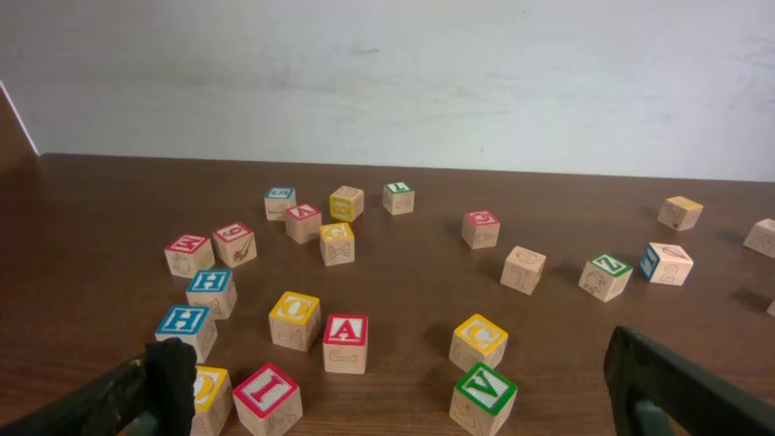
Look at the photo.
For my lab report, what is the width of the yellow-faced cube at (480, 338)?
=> 4.0 centimetres
